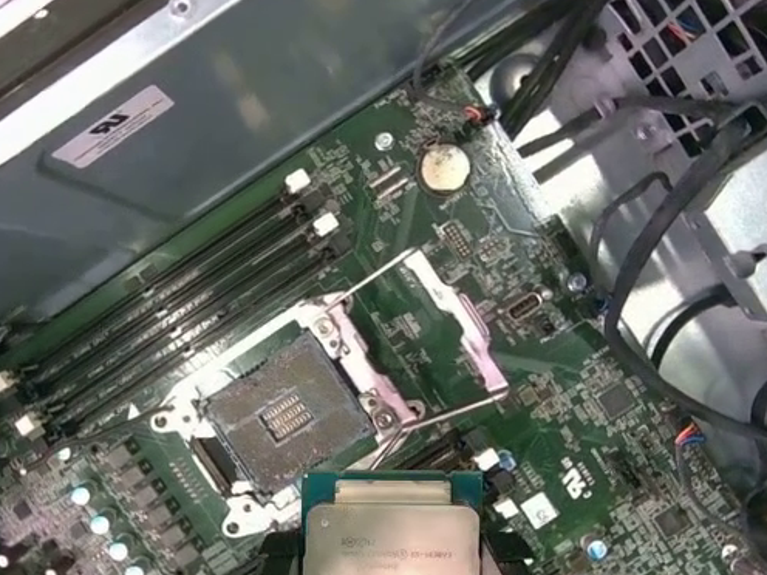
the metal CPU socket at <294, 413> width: 6 cm
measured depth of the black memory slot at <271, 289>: 26 cm
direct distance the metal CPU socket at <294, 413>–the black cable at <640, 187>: 17 cm
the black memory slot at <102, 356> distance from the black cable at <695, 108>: 26 cm
